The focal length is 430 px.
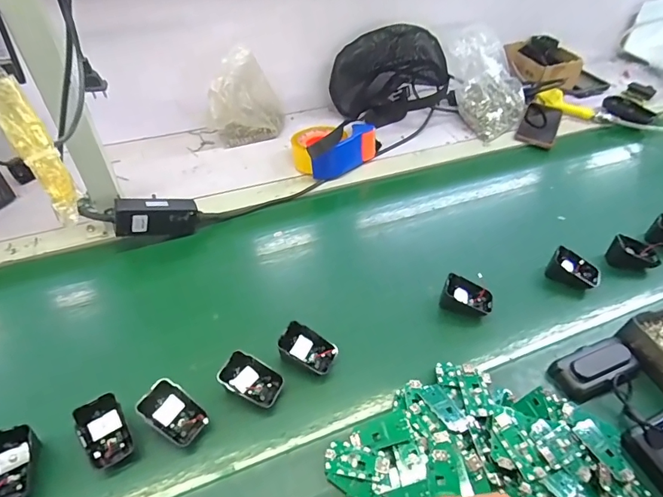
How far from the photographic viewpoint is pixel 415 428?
1.492 feet

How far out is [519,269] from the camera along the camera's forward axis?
64.7 centimetres

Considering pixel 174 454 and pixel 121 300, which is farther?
pixel 121 300

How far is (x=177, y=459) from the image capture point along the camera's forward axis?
0.457 meters

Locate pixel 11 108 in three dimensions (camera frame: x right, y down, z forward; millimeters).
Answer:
(-148, -65, 196)

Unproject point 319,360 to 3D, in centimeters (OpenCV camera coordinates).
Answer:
(-1.5, 13.8, 52.5)

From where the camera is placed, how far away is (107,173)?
2.013ft

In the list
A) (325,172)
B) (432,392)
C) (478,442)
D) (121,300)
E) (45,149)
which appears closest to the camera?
(45,149)

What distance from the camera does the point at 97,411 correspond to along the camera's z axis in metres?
0.450

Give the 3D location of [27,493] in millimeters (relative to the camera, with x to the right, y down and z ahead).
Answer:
(-294, 237, 412)

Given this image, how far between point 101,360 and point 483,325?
21.52 inches

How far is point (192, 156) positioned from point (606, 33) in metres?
1.175

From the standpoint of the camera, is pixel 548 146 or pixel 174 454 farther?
pixel 548 146

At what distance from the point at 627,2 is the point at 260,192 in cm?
113.0

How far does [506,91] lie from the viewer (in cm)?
91.8

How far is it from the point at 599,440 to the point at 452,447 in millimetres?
165

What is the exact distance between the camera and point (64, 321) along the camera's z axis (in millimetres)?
618

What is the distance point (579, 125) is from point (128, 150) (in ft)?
3.264

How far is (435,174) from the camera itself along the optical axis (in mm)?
807

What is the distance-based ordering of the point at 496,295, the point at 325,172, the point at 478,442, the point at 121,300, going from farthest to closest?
1. the point at 325,172
2. the point at 121,300
3. the point at 496,295
4. the point at 478,442

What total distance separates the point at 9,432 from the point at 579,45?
1.533m

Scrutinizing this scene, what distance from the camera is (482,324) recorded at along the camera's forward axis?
22.69 inches

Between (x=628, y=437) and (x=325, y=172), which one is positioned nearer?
(x=628, y=437)
